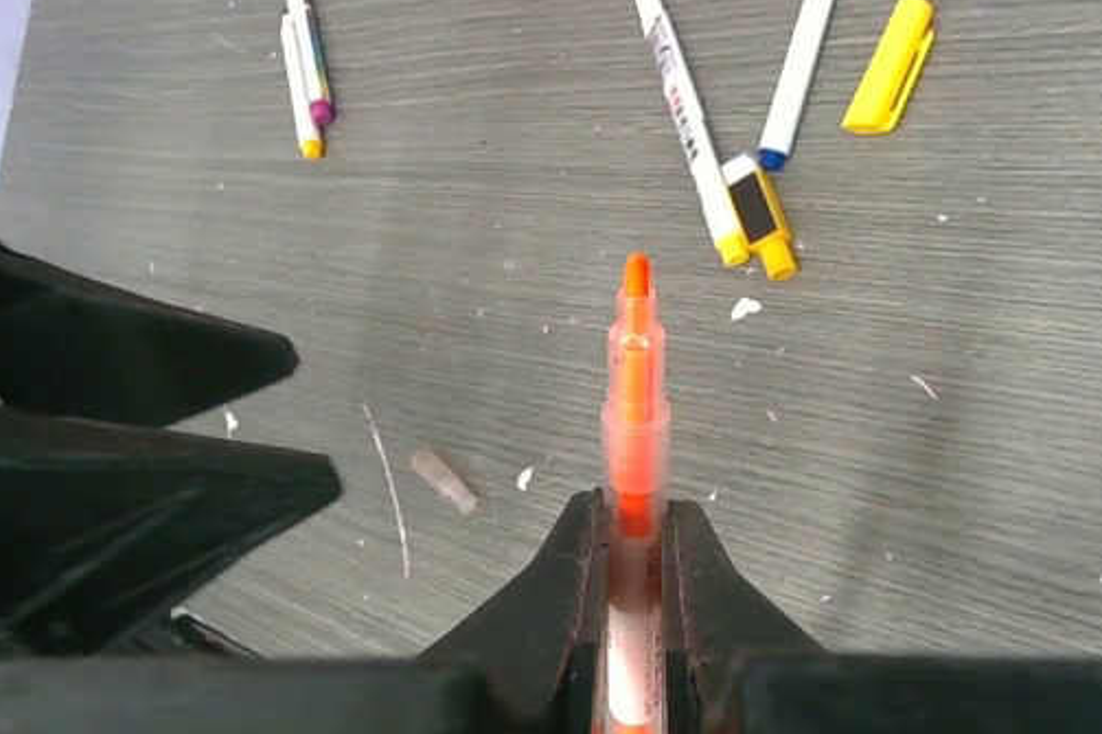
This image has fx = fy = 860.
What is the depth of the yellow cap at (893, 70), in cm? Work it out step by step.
Actual size ≈ 4.2 cm
Edge pixels: (865, 133), (925, 1)
Apparent size = √((925 − 865)² + (133 − 1)²) = 145 px
Depth = focal length × actual size ÷ apparent size = 860 × 4.2 ÷ 145 = 24.9 cm
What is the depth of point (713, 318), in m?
0.292
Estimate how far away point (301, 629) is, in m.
0.384
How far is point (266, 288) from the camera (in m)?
0.420
